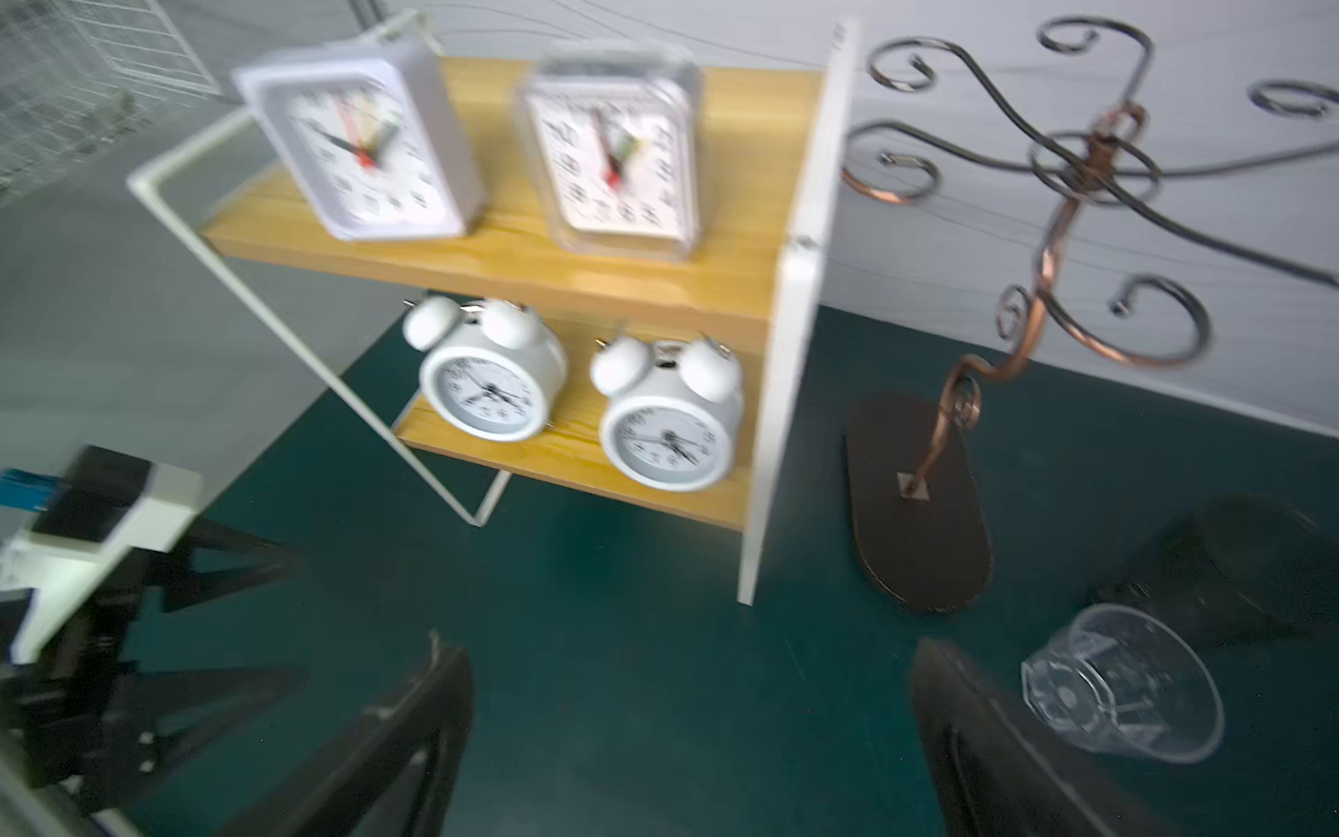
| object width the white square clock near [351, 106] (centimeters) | 6.7 |
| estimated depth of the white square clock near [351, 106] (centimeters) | 16.9 |
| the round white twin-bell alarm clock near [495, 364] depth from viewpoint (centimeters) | 29.7 |
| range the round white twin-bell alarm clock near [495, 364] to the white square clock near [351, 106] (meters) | 0.148 |
